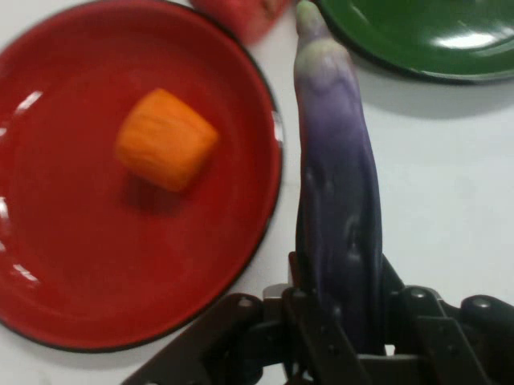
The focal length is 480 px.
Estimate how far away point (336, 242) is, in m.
0.15
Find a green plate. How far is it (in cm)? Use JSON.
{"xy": [418, 36], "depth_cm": 33.4}
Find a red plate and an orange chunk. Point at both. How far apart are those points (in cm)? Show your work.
Red plate: pixel (73, 265), depth ~ 32.0 cm
Orange chunk: pixel (165, 139), depth ~ 28.8 cm
Offset across the image ~ 10.3 cm
Depth offset = 32.0 - 28.8 = 3.2 cm
Total distance = sqrt(offset across the image**2 + depth offset**2) = sqrt(10.3**2 + 3.2**2) = 10.8 cm
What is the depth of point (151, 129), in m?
0.29
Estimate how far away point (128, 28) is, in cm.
33.5
